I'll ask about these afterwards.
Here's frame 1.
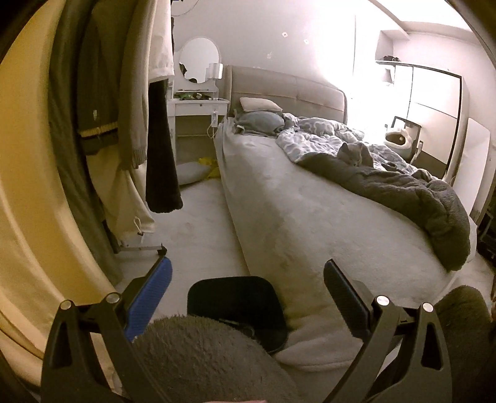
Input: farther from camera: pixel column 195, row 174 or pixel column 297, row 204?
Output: pixel column 195, row 174
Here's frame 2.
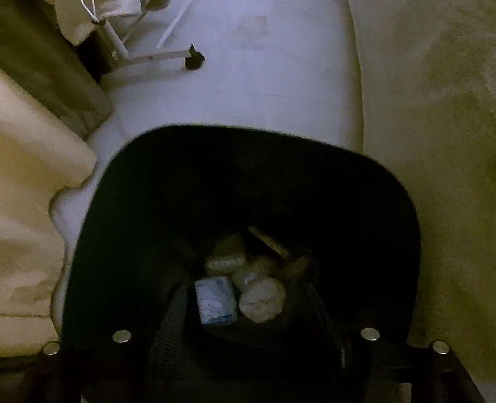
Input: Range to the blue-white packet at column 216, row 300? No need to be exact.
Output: 36 centimeters
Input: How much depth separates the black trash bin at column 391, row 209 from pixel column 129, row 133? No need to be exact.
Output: 39 centimeters
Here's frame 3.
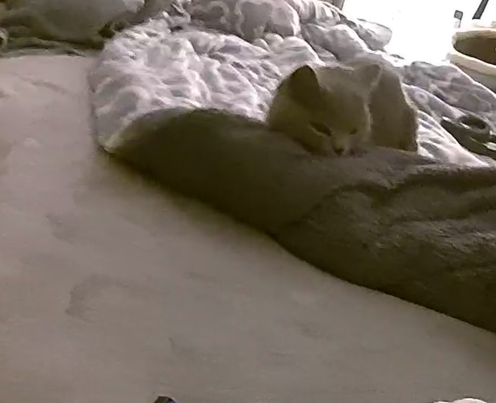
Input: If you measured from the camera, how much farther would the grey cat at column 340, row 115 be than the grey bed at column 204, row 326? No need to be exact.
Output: 13 centimeters
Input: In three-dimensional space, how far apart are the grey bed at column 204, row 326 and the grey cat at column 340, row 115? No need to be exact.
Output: 25 centimeters
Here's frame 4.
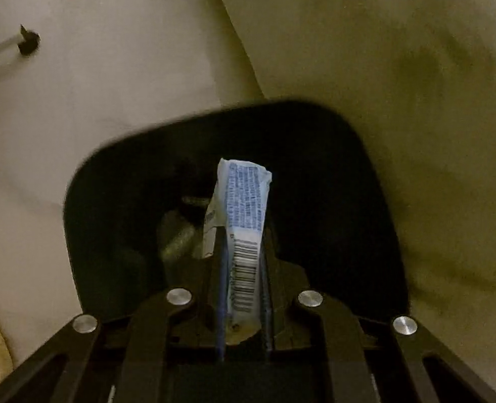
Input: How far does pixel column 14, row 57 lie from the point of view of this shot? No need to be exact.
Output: 45 centimeters
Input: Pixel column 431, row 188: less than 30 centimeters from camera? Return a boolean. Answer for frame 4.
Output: true
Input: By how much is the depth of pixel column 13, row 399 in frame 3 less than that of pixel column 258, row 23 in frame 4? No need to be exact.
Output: 9 centimeters
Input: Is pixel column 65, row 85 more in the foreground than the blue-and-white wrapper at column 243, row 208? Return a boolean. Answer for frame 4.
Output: false
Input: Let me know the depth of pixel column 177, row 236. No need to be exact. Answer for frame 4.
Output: 43 centimeters
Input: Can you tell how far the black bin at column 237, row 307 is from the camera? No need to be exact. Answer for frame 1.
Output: 53 centimeters
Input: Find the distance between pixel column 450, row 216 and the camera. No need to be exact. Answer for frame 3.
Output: 45 centimeters
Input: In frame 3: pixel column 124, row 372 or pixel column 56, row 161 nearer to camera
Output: pixel column 124, row 372
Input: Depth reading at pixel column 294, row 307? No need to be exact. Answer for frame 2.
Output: 35 centimeters
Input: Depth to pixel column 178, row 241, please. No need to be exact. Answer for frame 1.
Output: 95 centimeters
